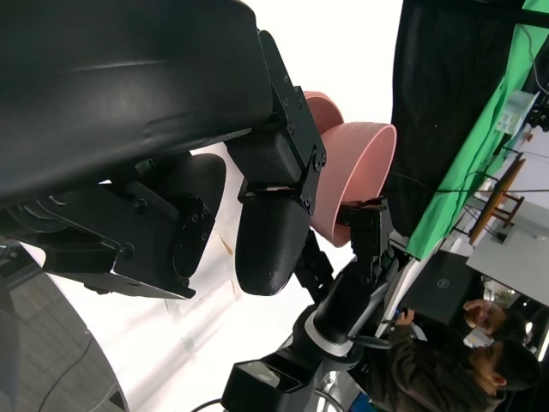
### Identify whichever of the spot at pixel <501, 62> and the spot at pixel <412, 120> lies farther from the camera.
the spot at pixel <412, 120>

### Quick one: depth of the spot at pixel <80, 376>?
1106 mm

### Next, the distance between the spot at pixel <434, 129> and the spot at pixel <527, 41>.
257 mm

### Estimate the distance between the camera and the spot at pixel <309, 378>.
287 mm

